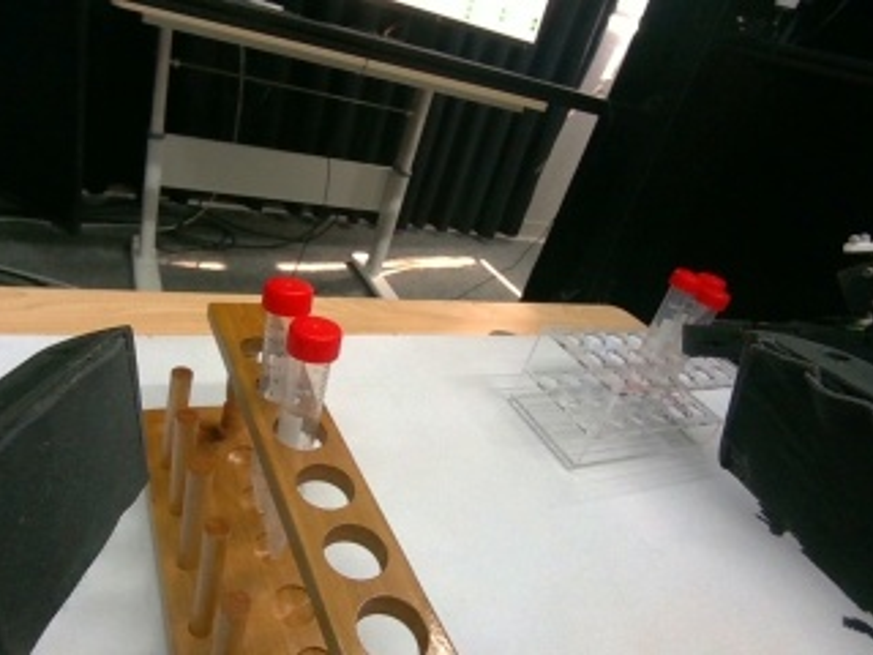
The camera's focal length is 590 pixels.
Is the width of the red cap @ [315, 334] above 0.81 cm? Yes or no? Yes.
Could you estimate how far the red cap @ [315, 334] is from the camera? ~22.5 cm.
